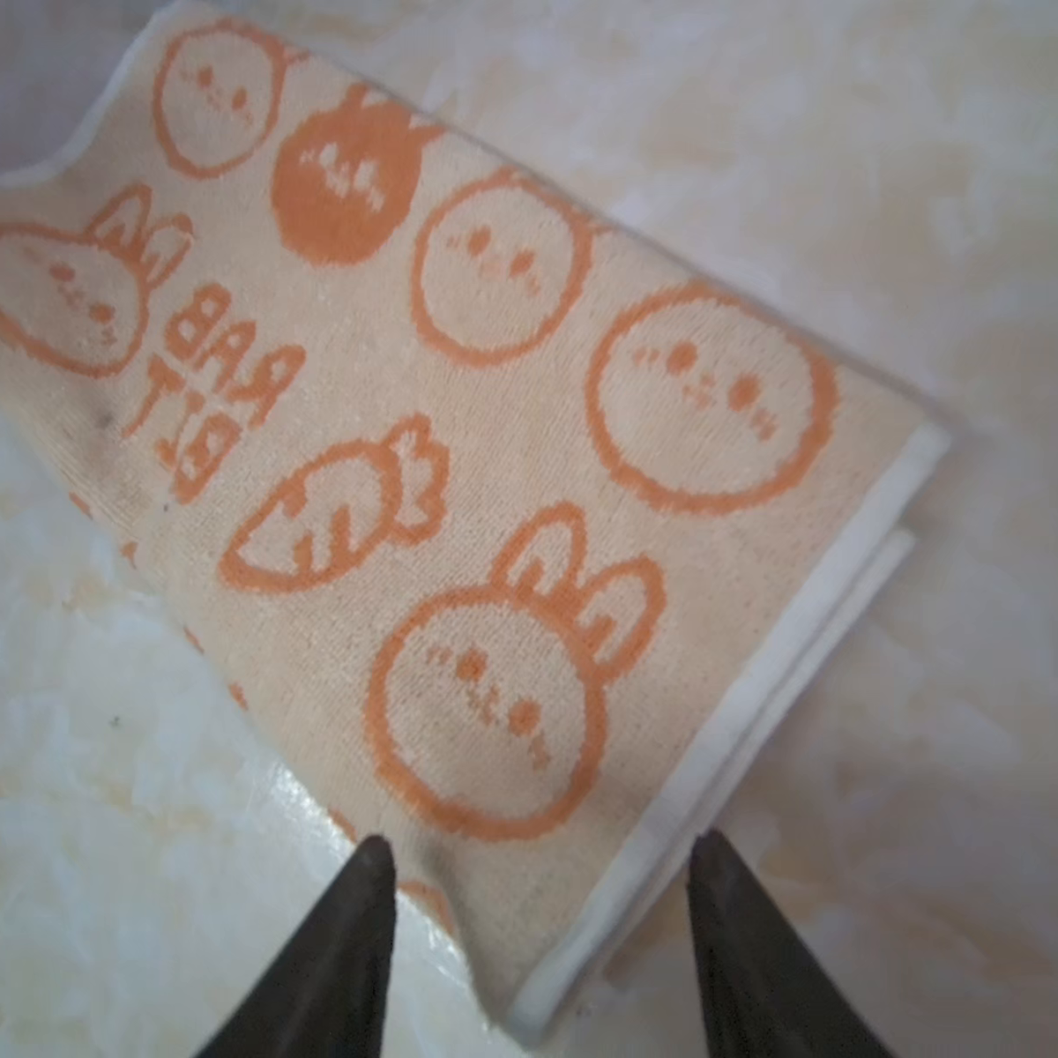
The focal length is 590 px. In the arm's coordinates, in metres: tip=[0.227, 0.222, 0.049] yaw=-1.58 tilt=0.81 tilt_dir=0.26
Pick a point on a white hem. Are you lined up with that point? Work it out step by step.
White hem: pixel (749, 733)
Going straight down, the gripper lands at: (559, 844)
Offset right in the picture: about 0.037 m
Offset up in the picture: about 0.019 m
Picture right, in the arm's axes = (cos(yaw), sin(yaw)) = (cos(-1.58), sin(-1.58)) = (-0.009, -1.000)
Picture up, in the arm's axes = (-sin(yaw), cos(yaw)) = (1.000, -0.009)
Move = offset right * picture right + offset up * picture up = 0.037 * (-0.009, -1.000) + 0.019 * (1.000, -0.009) = (0.019, -0.037) m
Goal = tip + move = (0.227, 0.222) + (0.019, -0.037) = (0.246, 0.185) m
Distance to move = sqrt(0.019^2 + (-0.037)^2) = 0.042 m
Lined up (within 0.02 m)? 0.042 >= 0.02, so no
